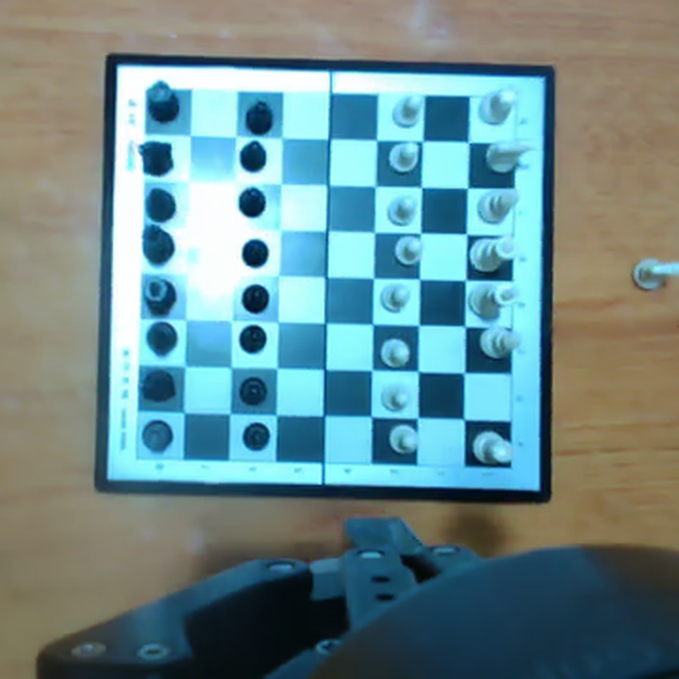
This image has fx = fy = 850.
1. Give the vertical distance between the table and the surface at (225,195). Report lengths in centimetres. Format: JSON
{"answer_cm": 1.5}
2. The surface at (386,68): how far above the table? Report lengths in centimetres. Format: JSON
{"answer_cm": 1.5}
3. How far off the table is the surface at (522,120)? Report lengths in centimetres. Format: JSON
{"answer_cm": 1.5}
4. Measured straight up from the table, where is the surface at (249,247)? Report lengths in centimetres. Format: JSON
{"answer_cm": 1.7}
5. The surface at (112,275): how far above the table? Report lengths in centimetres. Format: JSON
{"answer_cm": 1.5}
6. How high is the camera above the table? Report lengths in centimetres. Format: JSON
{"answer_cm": 42.8}
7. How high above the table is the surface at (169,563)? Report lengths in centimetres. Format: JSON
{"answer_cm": 0.0}
